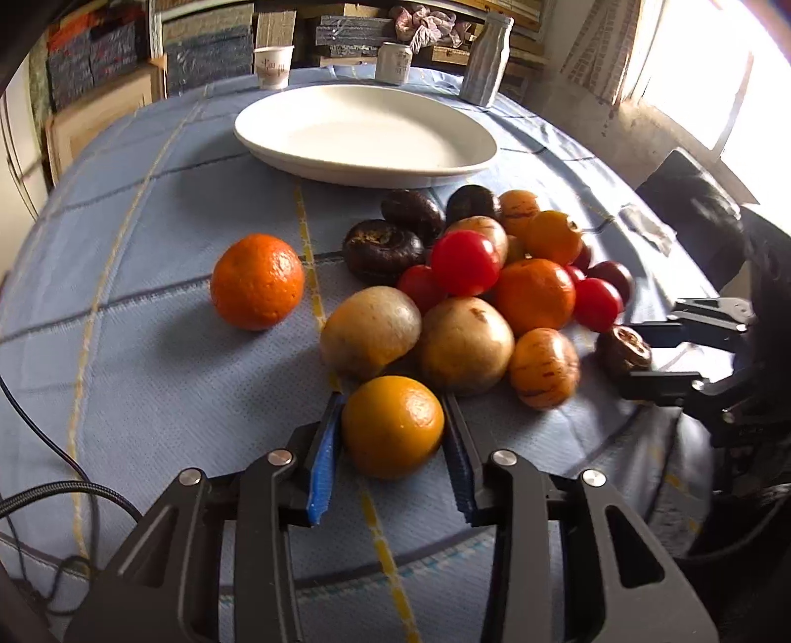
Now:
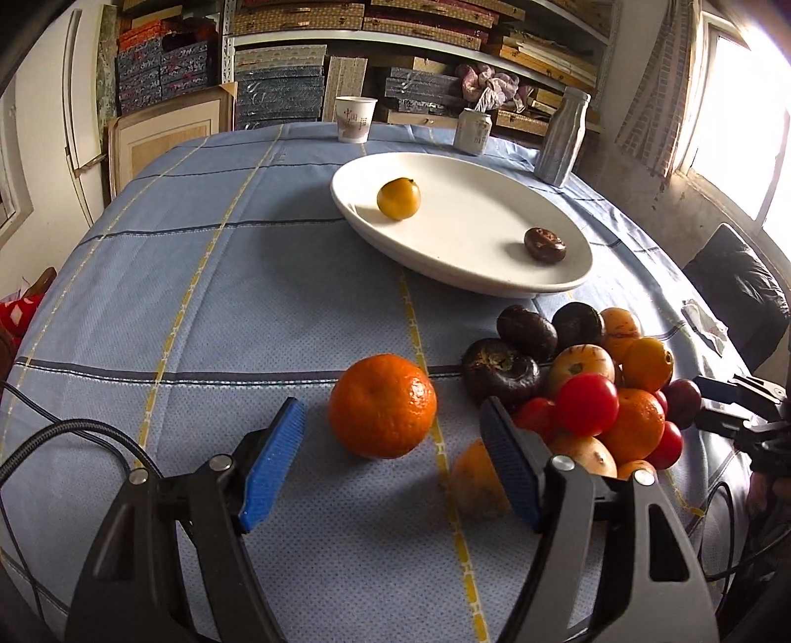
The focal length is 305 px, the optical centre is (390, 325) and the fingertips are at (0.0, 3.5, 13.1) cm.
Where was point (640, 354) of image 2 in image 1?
[542, 227]
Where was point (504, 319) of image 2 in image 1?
[384, 201]
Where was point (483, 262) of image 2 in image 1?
[370, 158]
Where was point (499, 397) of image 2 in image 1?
[377, 268]
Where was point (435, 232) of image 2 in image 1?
[328, 142]
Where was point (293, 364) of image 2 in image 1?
[197, 271]
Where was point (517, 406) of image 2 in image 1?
[397, 276]
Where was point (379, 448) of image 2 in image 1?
[248, 313]
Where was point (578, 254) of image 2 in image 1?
[479, 146]
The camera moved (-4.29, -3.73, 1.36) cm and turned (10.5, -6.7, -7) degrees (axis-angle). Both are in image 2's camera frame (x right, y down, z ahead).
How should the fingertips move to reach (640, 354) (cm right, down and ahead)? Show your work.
Match in image 1: (542, 227)
Lens distortion: too large to triangulate
Depth by eye ≈ 13.9 cm
Right of the camera ≈ 15.3 cm
Down from the camera ≈ 1.7 cm
From the fingertips = (right, down, depth) − fingertips = (15.3, 1.7, 13.9) − (0.0, 3.5, 13.1) = (15.3, -1.8, 0.8) cm
Between the fingers? no
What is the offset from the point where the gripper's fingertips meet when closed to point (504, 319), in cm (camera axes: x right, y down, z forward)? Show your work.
Match in image 1: (384, 201)
Lens distortion: small
Without the rotation = (384, 201) rotated by (-10.5, 6.7, 7) degrees = (430, 264)
Shift in x = 430 − 504 = -74 px
Pixels from centre = 430 − 390 = 40 px
Depth = (focal length × move right − pixels from centre × move ahead) / shift = (305 × (-4.29) − 40 × 1.36) / (-74) = (-1308.45 − 54.4) / (-74) = -1362.85 / (-74) = 18.4 cm
Right of the camera ≈ 7.2 cm
Down from the camera ≈ -0.4 cm
From the fingertips = (right, down, depth) − fingertips = (7.2, -0.4, 18.4) − (0.0, 3.5, 13.1) = (7.2, -3.9, 5.3) cm
Between the fingers? no
